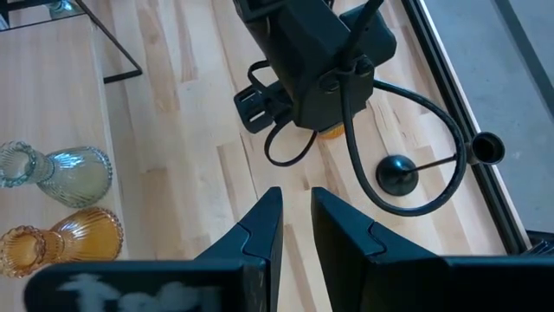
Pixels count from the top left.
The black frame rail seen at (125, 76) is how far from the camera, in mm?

498mm

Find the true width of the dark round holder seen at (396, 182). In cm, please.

6.5cm

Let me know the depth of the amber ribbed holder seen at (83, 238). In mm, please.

274mm

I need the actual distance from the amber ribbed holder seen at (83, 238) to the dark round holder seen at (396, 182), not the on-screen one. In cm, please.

42.2cm

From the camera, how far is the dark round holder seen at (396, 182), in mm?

450mm

